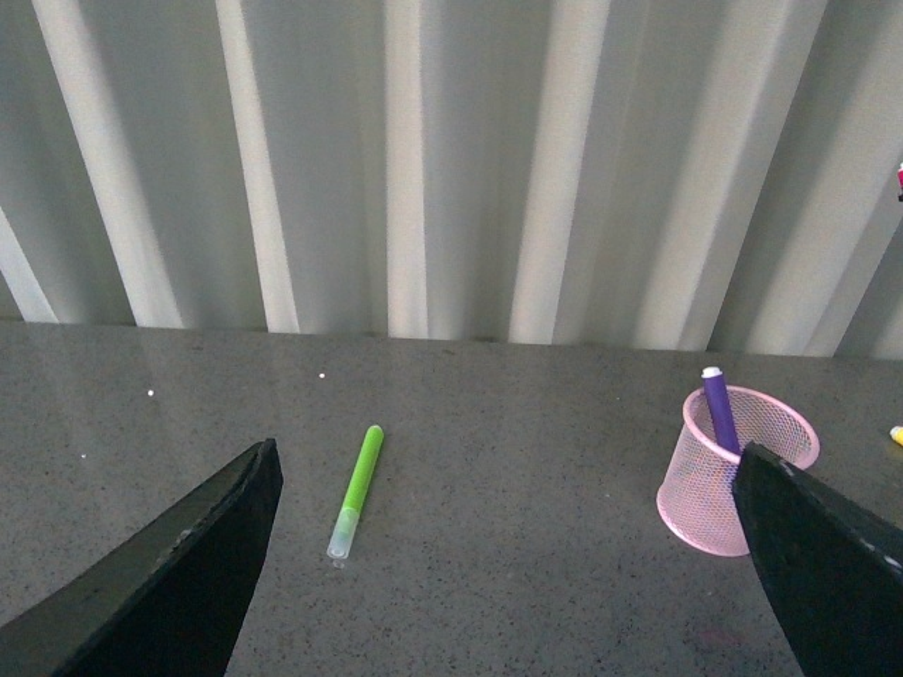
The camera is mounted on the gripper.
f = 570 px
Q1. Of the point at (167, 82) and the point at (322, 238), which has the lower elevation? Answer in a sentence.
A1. The point at (322, 238) is lower.

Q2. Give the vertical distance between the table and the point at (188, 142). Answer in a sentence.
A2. Its height is 210 mm.

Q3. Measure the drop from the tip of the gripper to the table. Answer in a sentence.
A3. The drop is 270 mm.

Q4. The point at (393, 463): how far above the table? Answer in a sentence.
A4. Its height is 0 mm.

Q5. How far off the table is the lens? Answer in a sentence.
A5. It's 340 mm up.

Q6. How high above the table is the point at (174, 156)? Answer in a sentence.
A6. It's 197 mm up.

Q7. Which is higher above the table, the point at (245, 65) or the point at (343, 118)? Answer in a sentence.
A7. The point at (245, 65) is higher.

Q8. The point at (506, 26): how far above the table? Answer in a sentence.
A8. It's 331 mm up.

